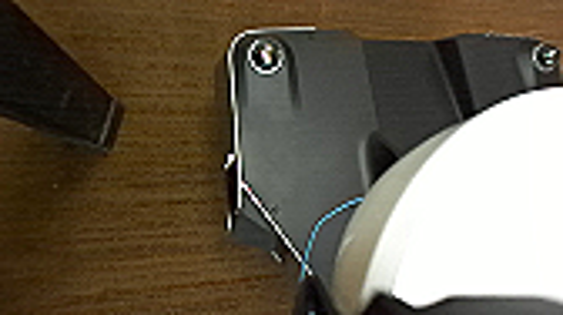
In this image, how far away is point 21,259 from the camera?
2.014 ft

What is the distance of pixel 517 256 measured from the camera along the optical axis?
0.424ft

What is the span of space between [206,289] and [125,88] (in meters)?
0.480

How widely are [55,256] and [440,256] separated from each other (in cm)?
74.6

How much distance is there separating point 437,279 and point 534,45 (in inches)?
26.20

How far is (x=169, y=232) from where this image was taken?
665mm

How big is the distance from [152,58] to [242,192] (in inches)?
18.30

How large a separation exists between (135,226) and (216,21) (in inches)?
19.94

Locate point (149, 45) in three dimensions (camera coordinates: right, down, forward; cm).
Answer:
(-30.4, -25.9, 69.8)

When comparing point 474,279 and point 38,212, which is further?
point 38,212

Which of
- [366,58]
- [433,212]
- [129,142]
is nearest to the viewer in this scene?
[433,212]

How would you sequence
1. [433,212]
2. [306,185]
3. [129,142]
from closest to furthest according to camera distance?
[433,212] → [306,185] → [129,142]

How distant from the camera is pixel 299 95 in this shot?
0.466 m

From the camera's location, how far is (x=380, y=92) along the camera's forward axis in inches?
21.18

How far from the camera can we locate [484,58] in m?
0.554

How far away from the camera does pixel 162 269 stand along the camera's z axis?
2.155 ft

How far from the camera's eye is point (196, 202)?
67.9 centimetres

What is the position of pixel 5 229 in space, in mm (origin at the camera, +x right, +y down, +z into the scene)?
(-558, 146, 613)

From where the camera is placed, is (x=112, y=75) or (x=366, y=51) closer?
(x=366, y=51)

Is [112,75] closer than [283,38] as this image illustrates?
No

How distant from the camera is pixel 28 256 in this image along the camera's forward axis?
61.7 cm

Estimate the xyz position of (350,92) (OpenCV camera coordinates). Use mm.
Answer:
(109, -104, 482)

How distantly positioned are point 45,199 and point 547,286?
2.581ft
